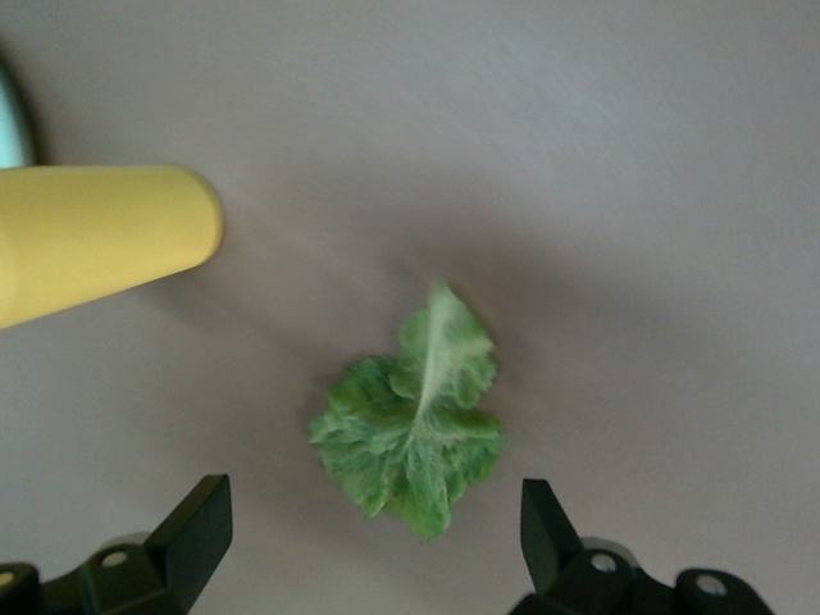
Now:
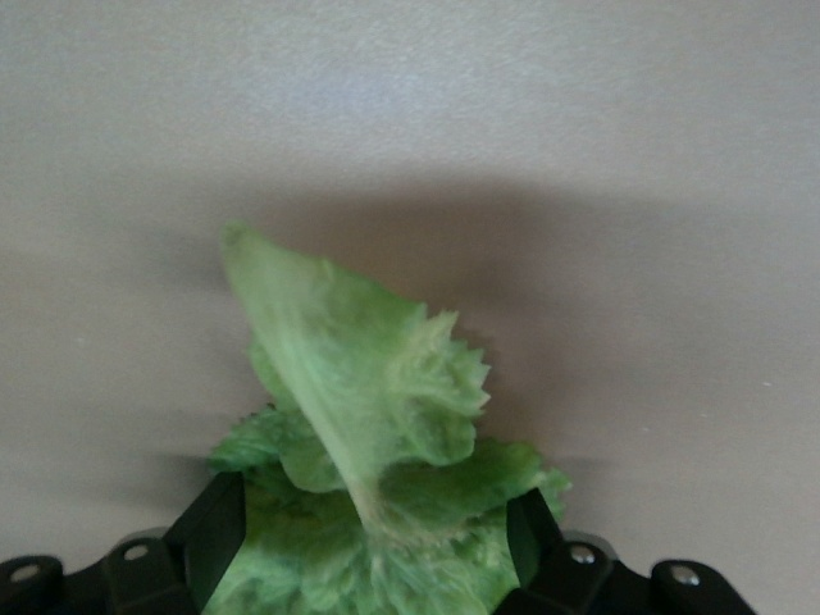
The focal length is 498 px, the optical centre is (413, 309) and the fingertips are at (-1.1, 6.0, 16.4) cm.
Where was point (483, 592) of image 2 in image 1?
[446, 477]
